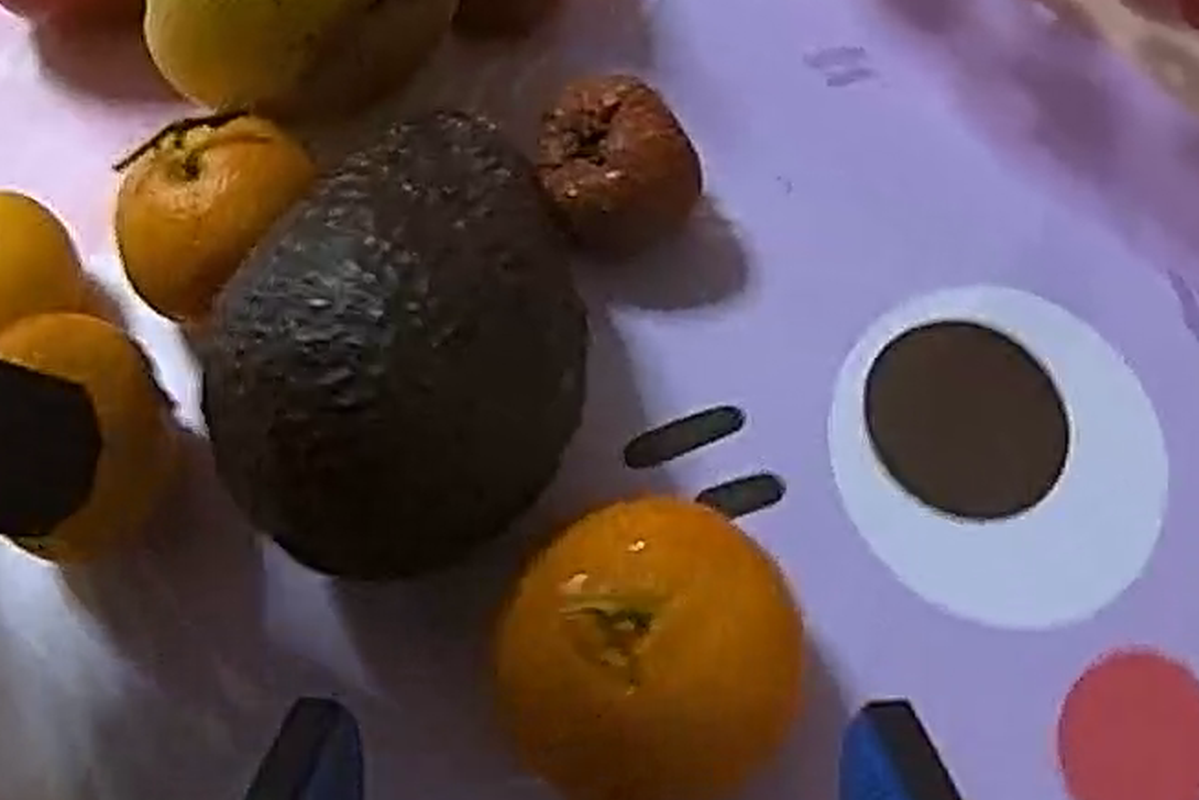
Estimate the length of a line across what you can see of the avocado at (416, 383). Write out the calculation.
True size ≈ 5.6 cm
Opposite edges: (293, 206), (512, 521)
Size in the image = √((512 − 293)² + (521 − 206)²) = 384 px
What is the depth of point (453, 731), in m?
0.175
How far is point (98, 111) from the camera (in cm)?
22.9
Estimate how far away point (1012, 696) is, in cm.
17.8
